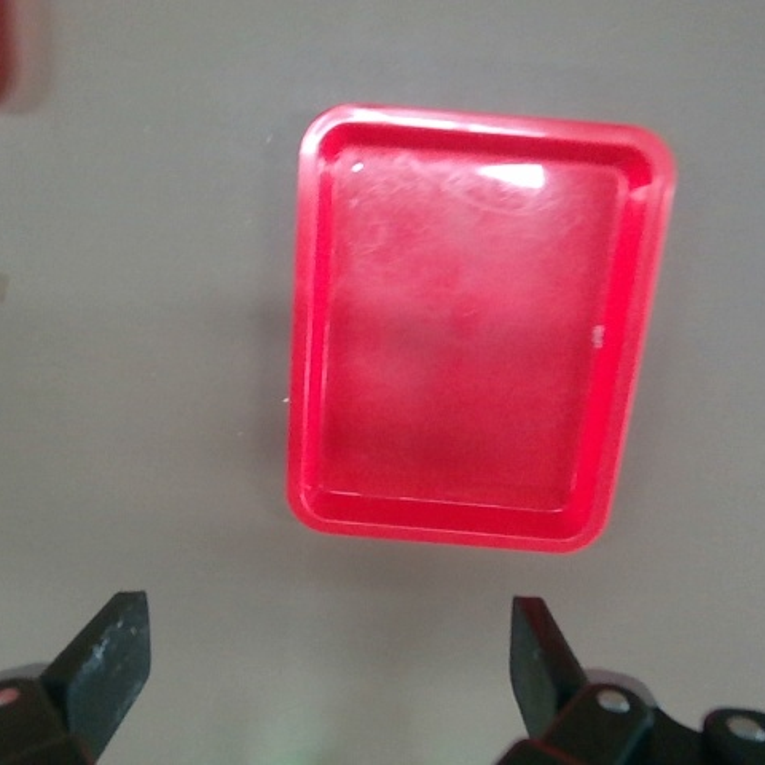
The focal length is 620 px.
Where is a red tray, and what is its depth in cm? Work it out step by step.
Pixel: (319, 317)
Endpoints: (457, 542), (490, 117)
Span in pixels = √((490 − 457)² + (542 − 117)²) = 426 px
True span ≈ 33.0 cm
Depth = focal length × true span ÷ span in pixels = 620 × 33.0 ÷ 426 = 48.0 cm
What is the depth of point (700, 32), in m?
0.432
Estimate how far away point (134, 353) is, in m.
0.512
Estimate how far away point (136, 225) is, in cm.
48.4
